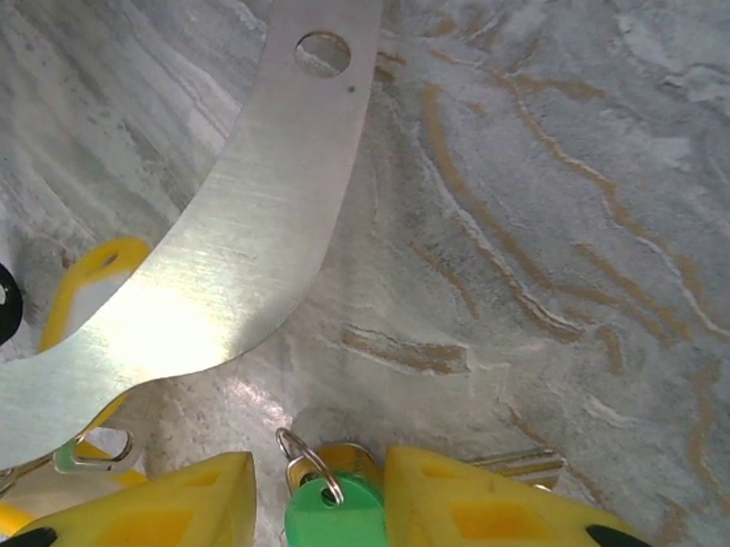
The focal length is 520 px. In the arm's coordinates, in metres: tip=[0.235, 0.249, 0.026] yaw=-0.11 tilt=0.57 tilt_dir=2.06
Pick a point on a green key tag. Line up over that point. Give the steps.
Green key tag: pixel (337, 541)
Where the gripper would land: (327, 467)
Gap right in the image ≈ 0.002 m
Gap up in the image ≈ -0.014 m
Image right, in the arm's axes = (cos(yaw), sin(yaw)) = (cos(-0.11), sin(-0.11)) = (0.994, -0.110)
Image up, in the arm's axes = (-sin(yaw), cos(yaw)) = (0.110, 0.994)
Move = gap right × image right + gap up × image up = 0.002 × (0.994, -0.110) + (-0.014) × (0.110, 0.994) = (0.000, -0.014) m
Target = tip + move = (0.235, 0.249) + (0.000, -0.014) = (0.235, 0.235) m
Distance to move = √(0.000² + (-0.014)²) = 0.014 m
Lined up before the move (within 0.02 m)? 0.014 < 0.02, so yes
